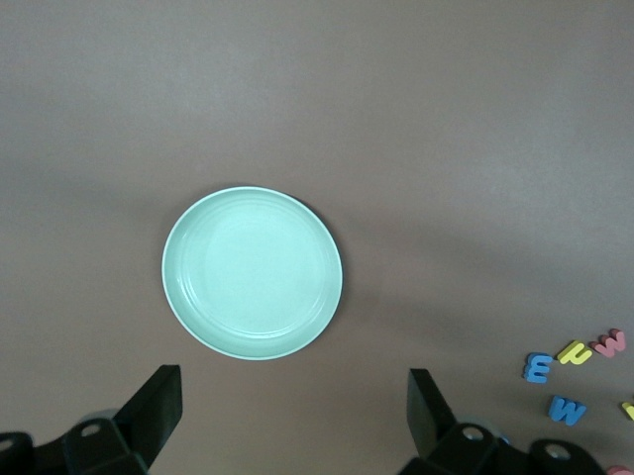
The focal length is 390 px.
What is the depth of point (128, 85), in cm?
40.2
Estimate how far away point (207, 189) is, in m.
0.43
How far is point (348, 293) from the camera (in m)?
0.45
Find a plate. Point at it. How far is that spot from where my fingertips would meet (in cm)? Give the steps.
Where the fingertips would meet: at (296, 386), depth ≈ 16.4 cm
Plate: at (254, 276), depth ≈ 44.4 cm
Forward = object depth − fingertip depth = 44.4 − 16.4 = 28.0 cm
Right of the fingertips ≈ -6.6 cm
Down from the fingertips ≈ -2.2 cm
Total distance = √(forward² + right² + down²) = √(28.0² + (-6.6)² + (-2.2)²) = 28.9 cm
